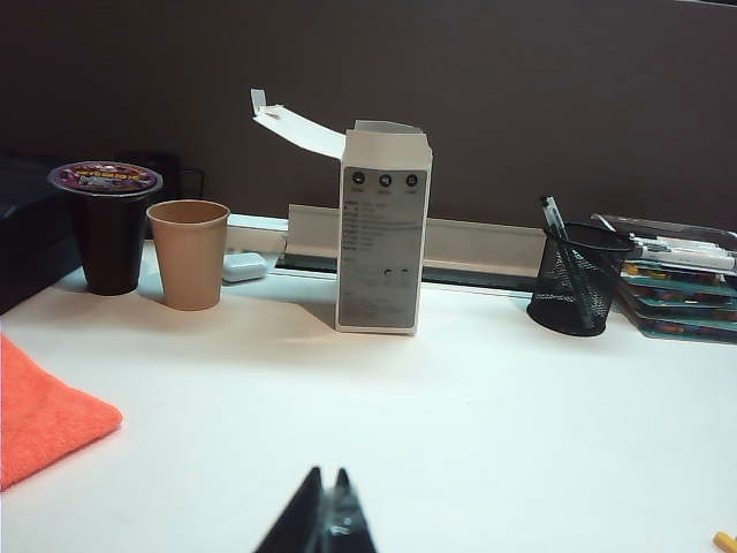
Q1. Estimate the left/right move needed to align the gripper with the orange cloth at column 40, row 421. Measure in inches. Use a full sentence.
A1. The side offset from the fingertips to the orange cloth at column 40, row 421 works out to 8.4 inches to the left.

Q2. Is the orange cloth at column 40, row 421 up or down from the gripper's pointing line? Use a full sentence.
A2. To aim directly at the orange cloth at column 40, row 421, the end effector must shift, in its own frame, down.

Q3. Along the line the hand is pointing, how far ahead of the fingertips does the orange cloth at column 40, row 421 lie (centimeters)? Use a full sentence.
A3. In the pointing direction, the distance still to close between the jaws and the orange cloth at column 40, row 421 is 18.7 centimeters.

